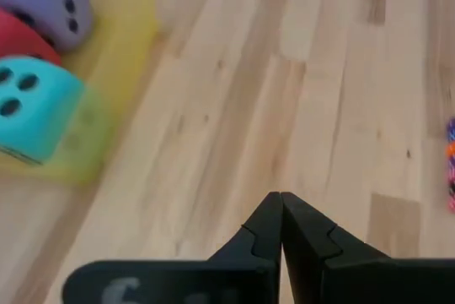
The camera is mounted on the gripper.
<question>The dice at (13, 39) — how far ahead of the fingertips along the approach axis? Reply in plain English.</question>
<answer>It's 0.185 meters.</answer>
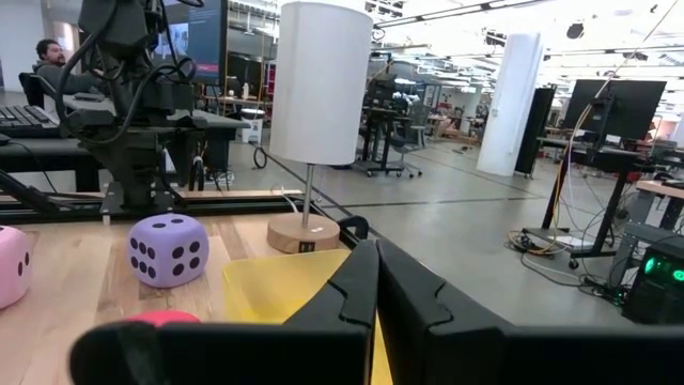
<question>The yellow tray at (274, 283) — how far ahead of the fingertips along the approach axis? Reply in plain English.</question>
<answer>It's 0.297 meters.</answer>
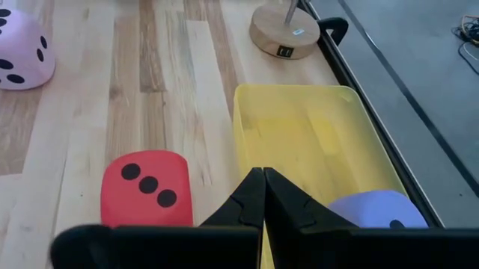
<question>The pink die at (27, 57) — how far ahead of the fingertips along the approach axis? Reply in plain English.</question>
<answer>It's 0.229 meters.</answer>
